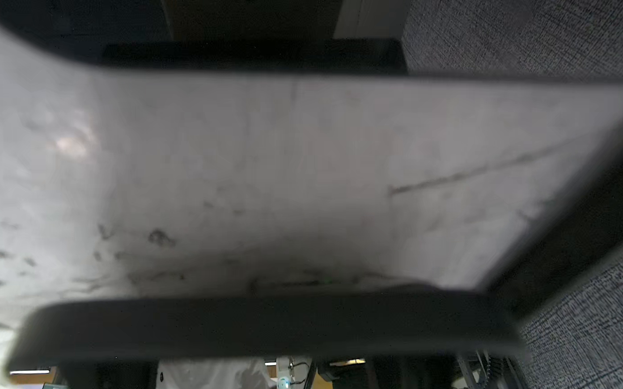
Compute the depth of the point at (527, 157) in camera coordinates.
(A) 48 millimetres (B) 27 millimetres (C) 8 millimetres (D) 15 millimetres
A
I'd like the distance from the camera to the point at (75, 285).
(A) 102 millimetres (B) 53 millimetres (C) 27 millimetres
B
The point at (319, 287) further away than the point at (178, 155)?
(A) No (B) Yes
B
